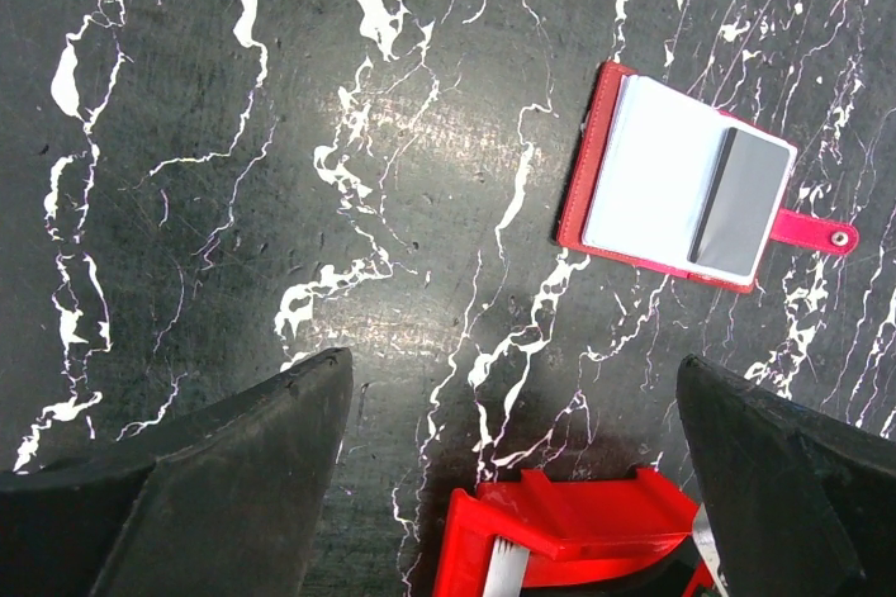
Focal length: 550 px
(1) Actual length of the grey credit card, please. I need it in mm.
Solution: It's about 85 mm long.
